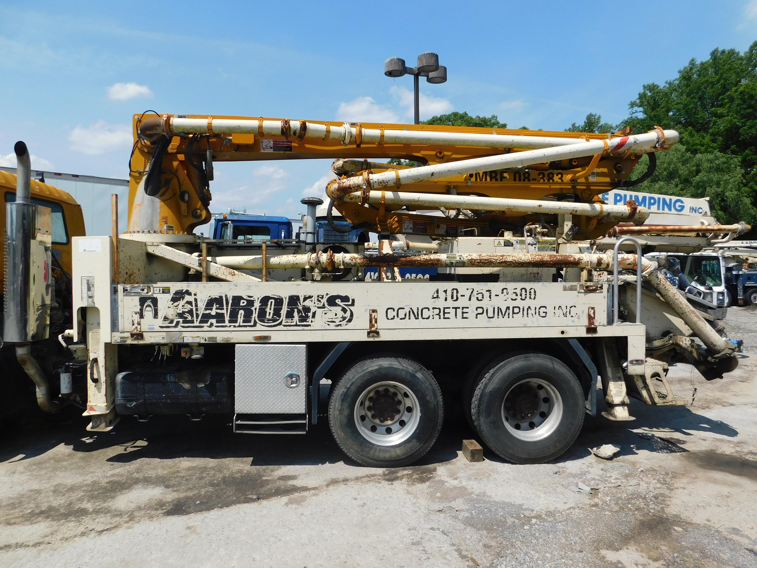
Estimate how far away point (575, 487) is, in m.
4.254
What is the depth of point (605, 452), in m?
4.898
